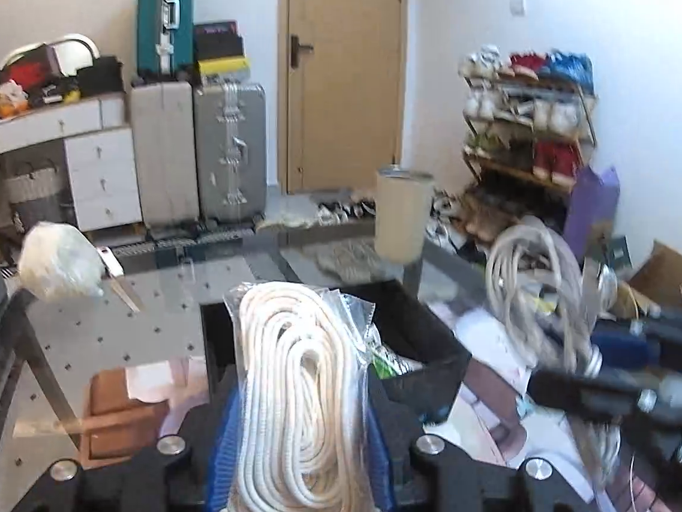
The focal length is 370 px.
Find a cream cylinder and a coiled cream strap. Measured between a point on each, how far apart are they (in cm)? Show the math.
Cream cylinder: pixel (405, 195), depth ≈ 46.0 cm
Coiled cream strap: pixel (299, 493), depth ≈ 9.5 cm
Gap across the image ≈ 21.9 cm
Depth gap = 46.0 − 9.5 = 36.5 cm
Total distance = √(gap across the image² + depth gap²) = √(21.9² + 36.5²) = 42.6 cm
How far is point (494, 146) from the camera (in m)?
1.537
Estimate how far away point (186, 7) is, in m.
1.323
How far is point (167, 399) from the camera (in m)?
0.287
